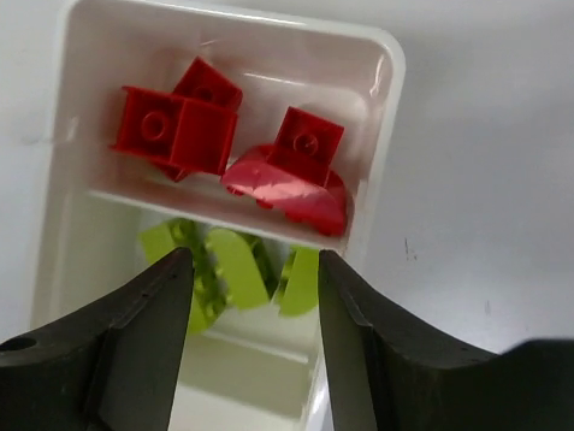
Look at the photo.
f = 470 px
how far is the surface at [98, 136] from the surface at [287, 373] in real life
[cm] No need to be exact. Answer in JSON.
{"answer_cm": 16}
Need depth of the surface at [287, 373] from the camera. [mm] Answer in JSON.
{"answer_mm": 270}
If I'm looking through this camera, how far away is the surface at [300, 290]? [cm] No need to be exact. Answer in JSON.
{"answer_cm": 25}
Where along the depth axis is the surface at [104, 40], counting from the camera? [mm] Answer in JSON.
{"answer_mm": 209}
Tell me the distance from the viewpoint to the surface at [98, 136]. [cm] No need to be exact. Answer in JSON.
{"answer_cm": 23}
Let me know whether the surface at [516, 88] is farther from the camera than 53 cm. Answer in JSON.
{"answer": false}
